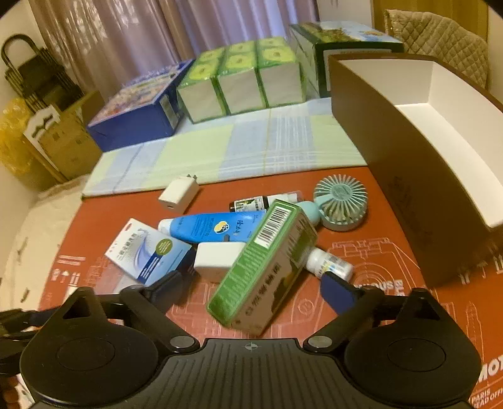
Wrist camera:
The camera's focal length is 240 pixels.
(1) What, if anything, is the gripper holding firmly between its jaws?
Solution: The gripper does not appear to be holding anything.
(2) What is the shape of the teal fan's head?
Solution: Round, like a disc
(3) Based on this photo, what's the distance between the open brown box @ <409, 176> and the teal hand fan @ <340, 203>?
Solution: Around 81 millimeters
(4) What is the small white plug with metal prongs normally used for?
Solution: Charging electronic devices
